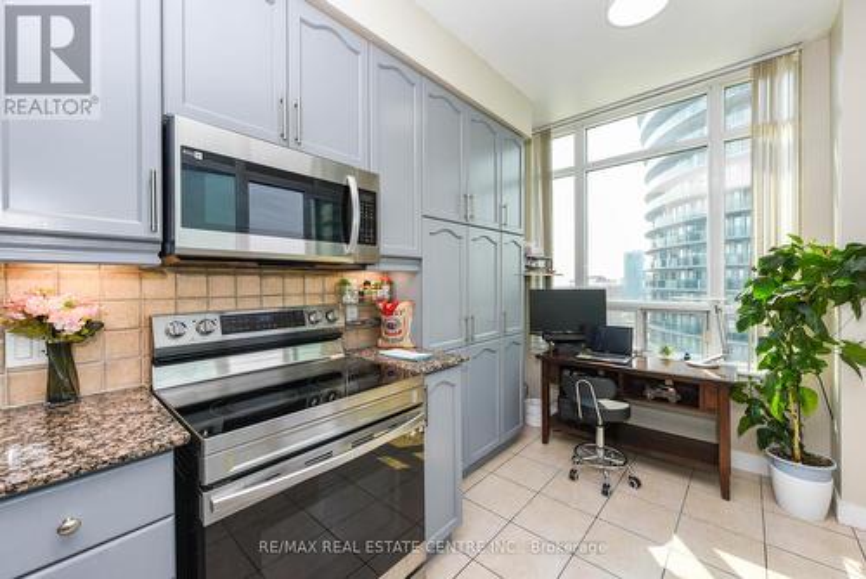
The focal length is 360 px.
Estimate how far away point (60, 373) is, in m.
1.15
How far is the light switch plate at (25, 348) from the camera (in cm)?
114.7
